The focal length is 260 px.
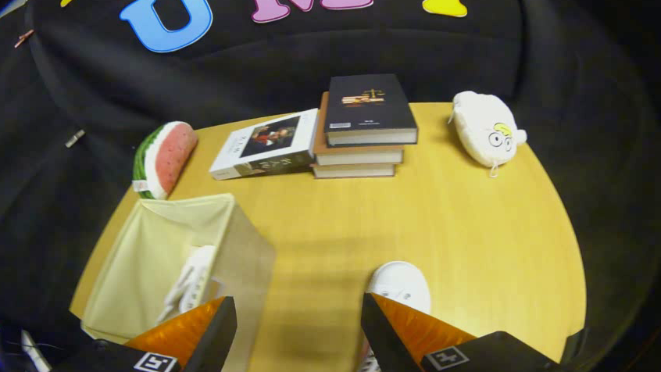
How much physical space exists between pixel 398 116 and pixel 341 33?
1.331 ft

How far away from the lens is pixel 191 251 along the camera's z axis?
1.308 feet

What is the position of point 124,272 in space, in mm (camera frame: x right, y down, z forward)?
(-303, 146, 270)

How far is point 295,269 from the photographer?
393 millimetres

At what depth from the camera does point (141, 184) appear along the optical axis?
1.707 ft

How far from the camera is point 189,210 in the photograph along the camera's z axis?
12.23 inches

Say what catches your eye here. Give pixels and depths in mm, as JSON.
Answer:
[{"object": "storage box", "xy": [249, 250], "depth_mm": 316}, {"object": "watermelon-slice cushion", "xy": [166, 159], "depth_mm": 566}, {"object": "white plush pouch", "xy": [485, 129], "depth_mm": 428}, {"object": "yellow wooden table", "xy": [455, 235], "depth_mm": 381}]

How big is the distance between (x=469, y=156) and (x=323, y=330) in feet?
1.575

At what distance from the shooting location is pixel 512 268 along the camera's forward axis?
31.5 centimetres

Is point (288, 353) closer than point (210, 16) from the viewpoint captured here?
Yes

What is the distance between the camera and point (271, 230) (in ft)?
1.499

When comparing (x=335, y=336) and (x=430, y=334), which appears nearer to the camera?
(x=430, y=334)

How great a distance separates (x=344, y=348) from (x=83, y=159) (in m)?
1.274

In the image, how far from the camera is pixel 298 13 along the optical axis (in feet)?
1.851

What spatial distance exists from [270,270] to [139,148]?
0.549 m

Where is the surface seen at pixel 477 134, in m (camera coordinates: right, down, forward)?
(0.293, -0.119, 0.438)

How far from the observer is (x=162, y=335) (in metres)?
0.076

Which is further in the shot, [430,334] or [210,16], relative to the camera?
[210,16]
